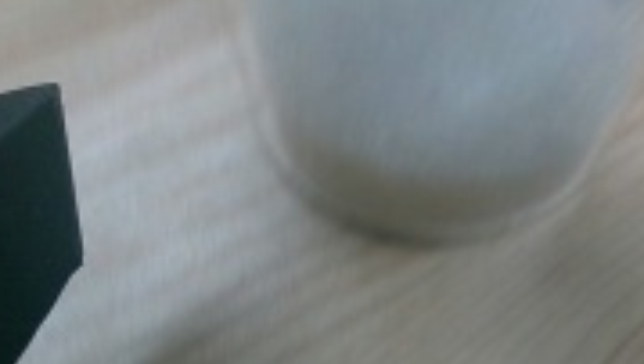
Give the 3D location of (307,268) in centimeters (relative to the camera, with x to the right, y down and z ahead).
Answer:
(-0.3, 1.7, 16.1)

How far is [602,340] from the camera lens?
15.1 cm

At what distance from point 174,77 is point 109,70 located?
0.015m

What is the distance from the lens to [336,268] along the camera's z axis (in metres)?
0.160

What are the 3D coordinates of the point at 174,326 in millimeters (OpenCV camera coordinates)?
(-29, 28, 158)

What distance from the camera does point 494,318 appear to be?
154 mm

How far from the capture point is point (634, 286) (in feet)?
0.508

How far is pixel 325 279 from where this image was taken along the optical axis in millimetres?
160

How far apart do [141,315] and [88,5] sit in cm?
7.9

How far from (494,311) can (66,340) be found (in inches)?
3.30

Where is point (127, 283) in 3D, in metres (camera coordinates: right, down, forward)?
(-0.039, 0.020, 0.162)

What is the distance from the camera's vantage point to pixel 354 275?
15.9cm

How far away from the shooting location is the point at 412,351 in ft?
0.502

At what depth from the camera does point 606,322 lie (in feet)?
0.501

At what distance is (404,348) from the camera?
15.4 cm
